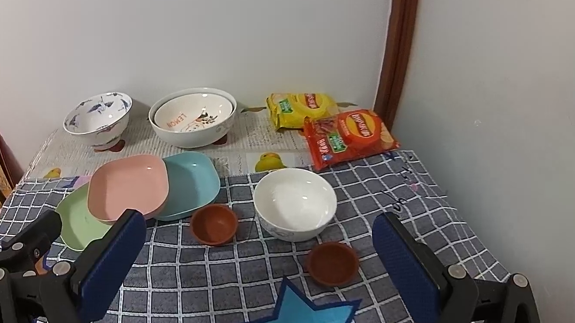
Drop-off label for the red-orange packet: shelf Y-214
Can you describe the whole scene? Several bowls and plates in white, brown, pink, green and teal are set out on a cloth-covered surface. Two snack packets, one yellow and one red-orange, lie towards the back near the corner of the room. Dark gripper fingers reach in from the lower left and lower right.
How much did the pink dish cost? I can't tell from the photo.
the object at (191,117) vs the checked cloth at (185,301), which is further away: The object at (191,117), it's more distant.
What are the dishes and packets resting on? They are on a surface covered with patterned cloth, next to pale walls.
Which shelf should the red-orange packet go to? It should go to shelf Y-214.
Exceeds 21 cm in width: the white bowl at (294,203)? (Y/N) N.
